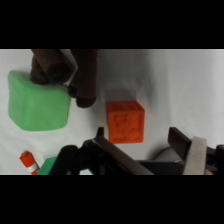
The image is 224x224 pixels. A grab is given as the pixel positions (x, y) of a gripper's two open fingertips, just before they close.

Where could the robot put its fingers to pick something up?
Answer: [[102, 121], [146, 118]]

